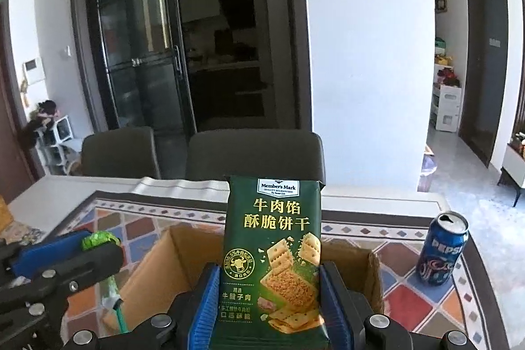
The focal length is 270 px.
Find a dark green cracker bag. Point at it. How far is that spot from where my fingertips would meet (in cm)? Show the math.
Where the fingertips would meet: pixel (271, 270), depth ≈ 12.9 cm
Dark green cracker bag: pixel (276, 258), depth ≈ 11.3 cm
Forward = object depth - fingertip depth = 11.3 - 12.9 = -1.6 cm
Right of the fingertips ≈ 0.2 cm
Down from the fingertips ≈ -1.0 cm
Distance = √(forward² + right² + down²) = √((-1.6)² + 0.2² + (-1.0)²) = 1.9 cm
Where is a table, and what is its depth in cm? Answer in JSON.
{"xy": [398, 297], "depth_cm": 35.0}
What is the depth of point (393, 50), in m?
1.006
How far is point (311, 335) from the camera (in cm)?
10.2
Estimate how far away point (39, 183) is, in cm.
82.4
